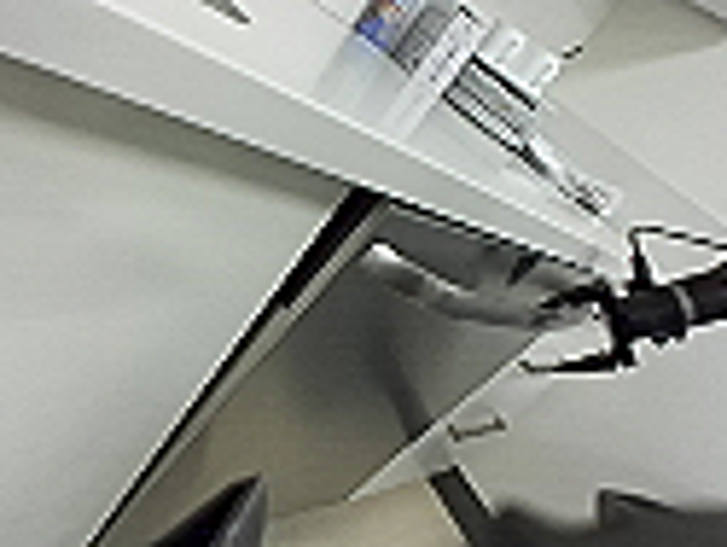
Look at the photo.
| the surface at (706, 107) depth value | 1.3m |
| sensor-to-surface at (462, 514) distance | 1.5m |
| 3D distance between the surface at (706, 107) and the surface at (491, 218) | 1.1m |
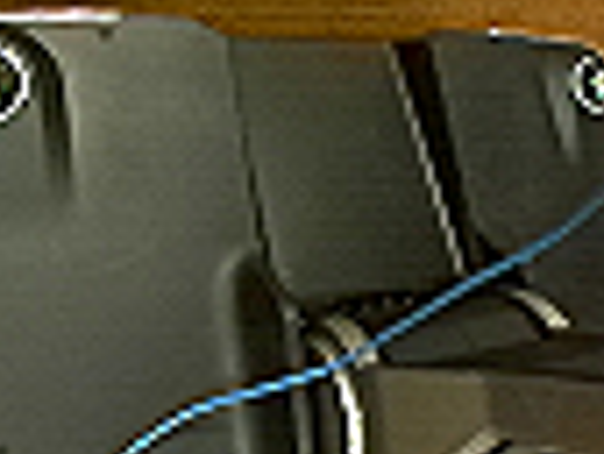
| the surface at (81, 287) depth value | 0.4m |
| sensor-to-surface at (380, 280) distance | 0.5m |
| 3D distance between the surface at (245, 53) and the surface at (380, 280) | 0.2m |
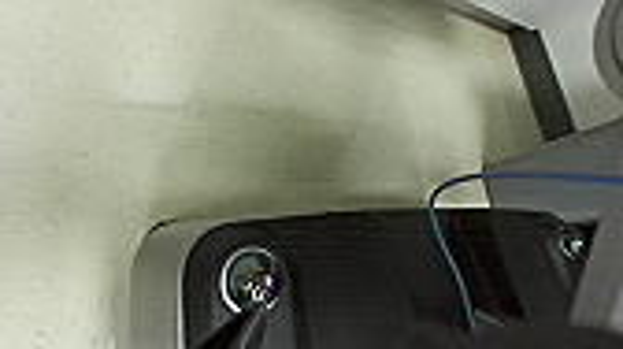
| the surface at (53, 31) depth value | 0.5m |
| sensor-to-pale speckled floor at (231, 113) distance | 0.6m |
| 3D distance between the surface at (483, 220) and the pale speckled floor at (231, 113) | 0.5m |
